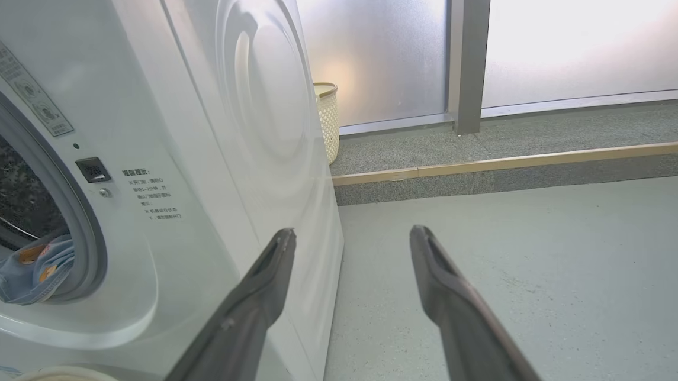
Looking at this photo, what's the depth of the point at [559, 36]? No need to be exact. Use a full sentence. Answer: The point at [559, 36] is at a depth of 986 millimeters.
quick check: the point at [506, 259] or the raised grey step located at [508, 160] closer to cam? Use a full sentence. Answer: Between the point at [506, 259] and the raised grey step located at [508, 160], the lens is nearest to the point at [506, 259].
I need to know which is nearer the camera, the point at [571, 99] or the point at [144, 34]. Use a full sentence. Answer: Between the point at [144, 34] and the point at [571, 99], the nearer to the camera turns out to be the point at [144, 34].
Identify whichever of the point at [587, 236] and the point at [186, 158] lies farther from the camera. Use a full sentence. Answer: For the point at [587, 236] versus the point at [186, 158], the deeper object is the point at [587, 236].
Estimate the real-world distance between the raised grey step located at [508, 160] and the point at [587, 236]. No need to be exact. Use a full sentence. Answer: The raised grey step located at [508, 160] and the point at [587, 236] sit about 298 millimeters from each other.
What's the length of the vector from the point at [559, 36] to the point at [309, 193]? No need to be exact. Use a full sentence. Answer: The real-world distance between the point at [559, 36] and the point at [309, 193] is approximately 1112 millimeters.
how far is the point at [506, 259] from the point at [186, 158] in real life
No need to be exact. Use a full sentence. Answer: A straight line from the point at [186, 158] to the point at [506, 259] would be 740 millimeters long.
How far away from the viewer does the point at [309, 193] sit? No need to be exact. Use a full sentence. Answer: The estimated depth of the point at [309, 193] from the camera is 530 millimeters.
